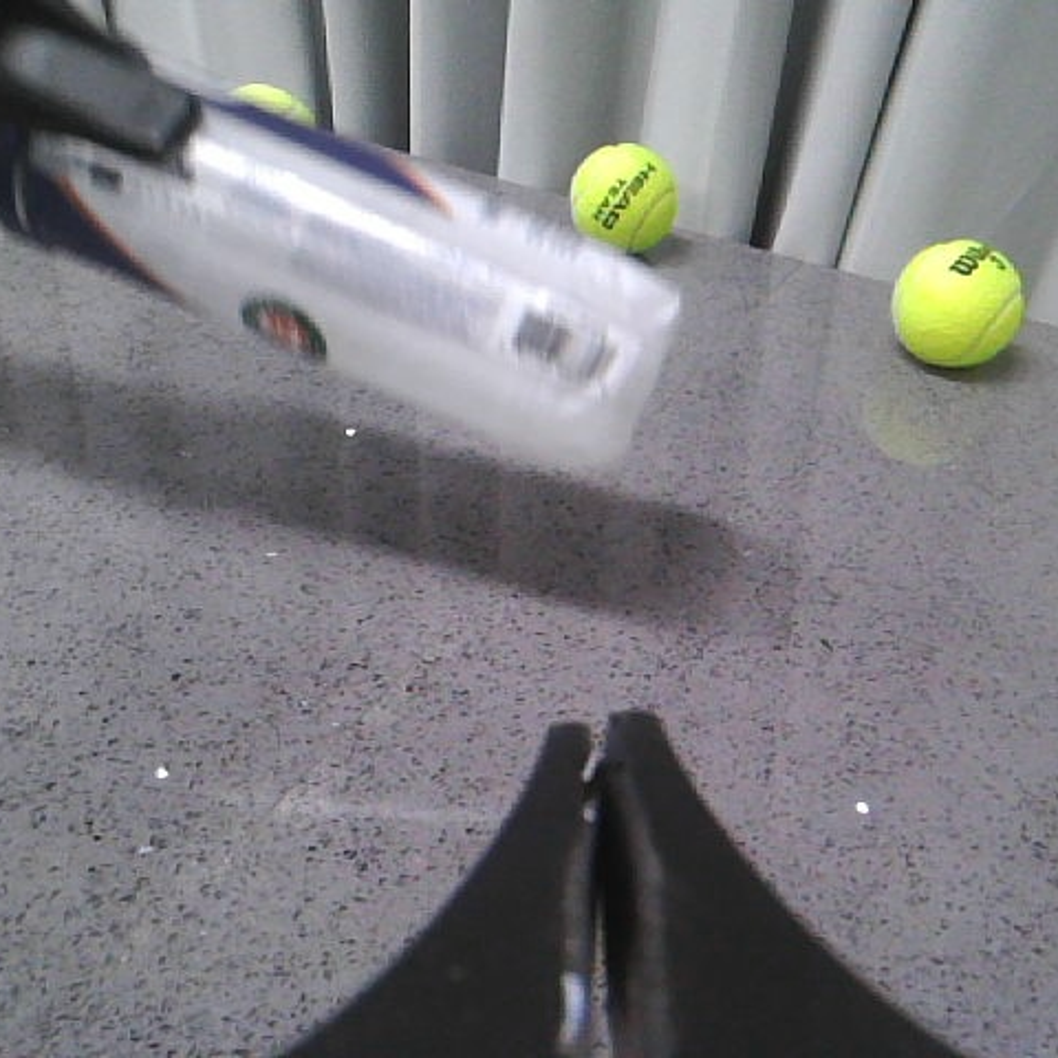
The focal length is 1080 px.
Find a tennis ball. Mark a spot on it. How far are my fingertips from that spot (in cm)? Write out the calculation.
Where the fingertips would meet: pixel (629, 801), depth ≈ 11.7 cm
Tennis ball: pixel (957, 296), depth ≈ 56.4 cm
Ahead = object depth − fingertip depth = 56.4 − 11.7 = 44.7 cm
Right of the fingertips ≈ 18.1 cm
Down from the fingertips ≈ -13.9 cm
Straight-line distance = √(ahead² + right² + down²) = √(44.7² + 18.1² + (-13.9)²) = 50.2 cm
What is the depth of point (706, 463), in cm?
49.6
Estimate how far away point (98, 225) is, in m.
0.329
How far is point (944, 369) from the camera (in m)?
0.601
